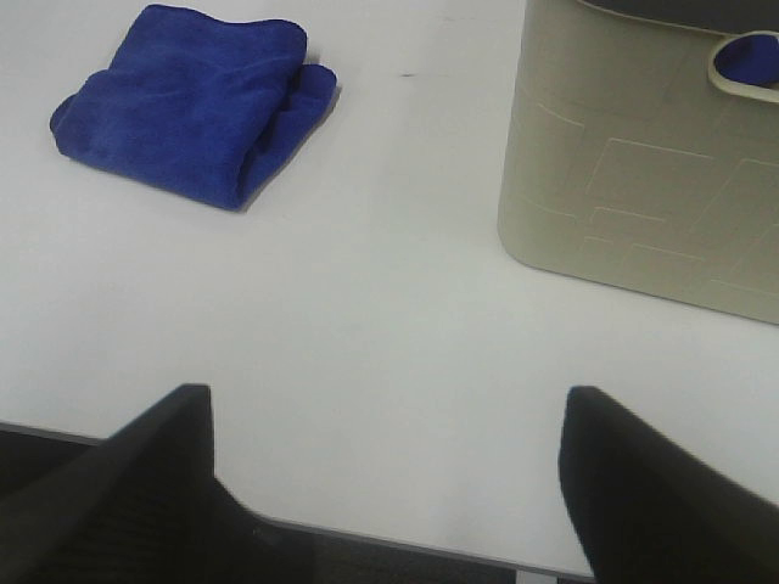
Operator: Operator question: is the towel at x=203, y=102 to the gripper's left in this view?
Options: No | Yes
Robot: Yes
Operator: From this vantage point, how far off is the towel at x=203, y=102?
Options: 79.4cm | 25.0cm | 44.6cm
Robot: 44.6cm
Operator: How far above or below the gripper's pointing line is the towel at x=203, y=102 in the wrist camera image?
Options: 2.8cm up | 2.8cm down
Robot: 2.8cm up
